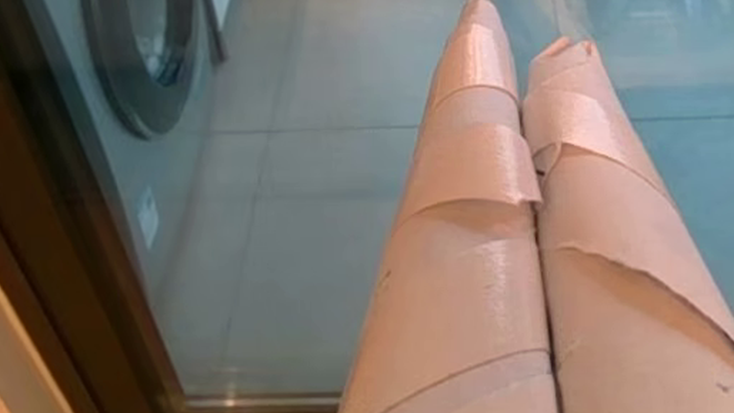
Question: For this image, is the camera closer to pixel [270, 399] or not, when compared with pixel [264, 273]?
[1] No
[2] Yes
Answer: 1

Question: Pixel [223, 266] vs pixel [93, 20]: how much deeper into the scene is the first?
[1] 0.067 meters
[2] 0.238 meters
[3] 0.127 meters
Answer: 2

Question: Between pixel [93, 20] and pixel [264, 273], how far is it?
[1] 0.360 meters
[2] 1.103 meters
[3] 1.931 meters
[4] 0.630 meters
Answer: 1

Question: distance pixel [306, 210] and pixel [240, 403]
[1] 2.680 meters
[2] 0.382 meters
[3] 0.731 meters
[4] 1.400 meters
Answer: 2

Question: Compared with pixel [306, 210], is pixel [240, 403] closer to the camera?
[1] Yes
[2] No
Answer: 2

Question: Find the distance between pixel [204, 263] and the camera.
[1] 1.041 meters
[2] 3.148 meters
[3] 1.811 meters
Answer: 1

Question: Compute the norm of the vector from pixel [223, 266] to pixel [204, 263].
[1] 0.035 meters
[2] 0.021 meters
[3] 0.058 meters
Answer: 2

